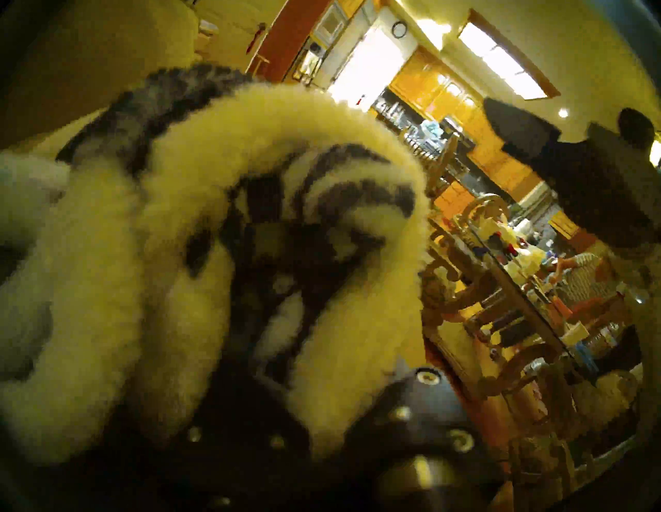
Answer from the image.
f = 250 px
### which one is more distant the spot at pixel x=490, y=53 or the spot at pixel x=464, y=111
Measured from the camera, the farther of the spot at pixel x=490, y=53 and the spot at pixel x=464, y=111 is the spot at pixel x=464, y=111.

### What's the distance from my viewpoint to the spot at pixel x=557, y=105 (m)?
In this image, the depth of the spot at pixel x=557, y=105 is roughly 2.76 metres.

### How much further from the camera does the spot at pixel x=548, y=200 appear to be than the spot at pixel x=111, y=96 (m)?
Seen from the camera, the spot at pixel x=548, y=200 lies further off than the spot at pixel x=111, y=96 by about 3.79 metres.

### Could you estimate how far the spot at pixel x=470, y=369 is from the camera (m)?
By my estimate, the spot at pixel x=470, y=369 is 1.60 metres from the camera.

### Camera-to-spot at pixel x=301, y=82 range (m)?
The estimated depth of the spot at pixel x=301, y=82 from the camera is 3.15 metres.

